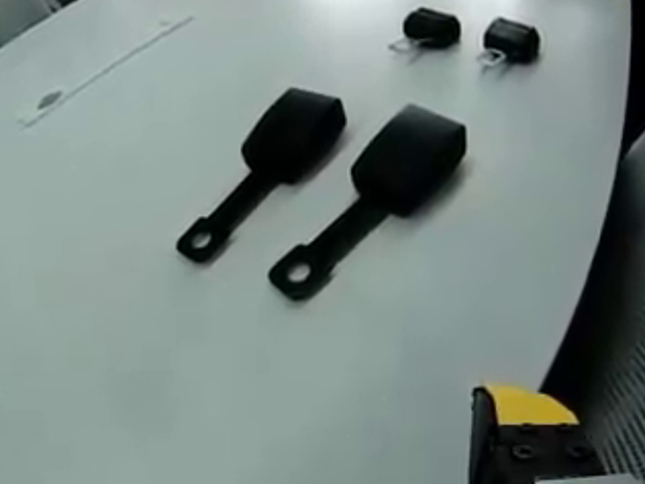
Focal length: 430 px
(1) How far away does the surface at (160, 231) sit from the point where this was shot?
Solution: Approximately 28.1 centimeters.
(2) Along the viewing direction, how far away is the surface at (133, 293)?
Solution: 25.2 centimeters, roughly.
(3) How far does the surface at (66, 154) sit from the surface at (433, 358)?
Solution: Roughly 36.8 centimeters in a straight line.
(4) Which is further into the scene, the surface at (66, 154) or the surface at (154, 401)?
Solution: That would be the surface at (66, 154).
(5) Please compute the straight-line distance between the surface at (160, 231) and the surface at (123, 31).
Solution: Around 45.0 centimeters.
(6) how far away is the surface at (433, 358) from the camera in this shot
Solution: Looks like 20.5 centimeters.
(7) Calculate the distance from the surface at (378, 354) to the surface at (154, 401).
Solution: Roughly 11.8 centimeters in a straight line.
(8) depth check: the surface at (123, 31) vs the surface at (378, 354), which is farther
Solution: I'd go with the surface at (123, 31).
